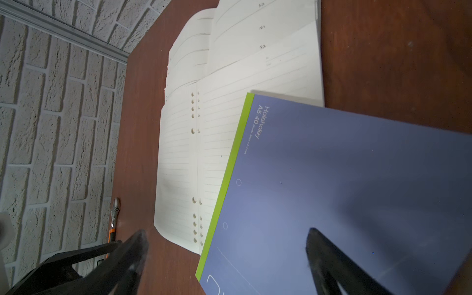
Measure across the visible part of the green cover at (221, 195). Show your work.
Real size ≈ 21.4 cm
Edges: (197, 279), (251, 93)
Apparent size = √((251 − 197)² + (279 − 93)²) = 194 px
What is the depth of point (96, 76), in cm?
59.6
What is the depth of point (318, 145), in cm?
12.3
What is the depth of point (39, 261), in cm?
48.2
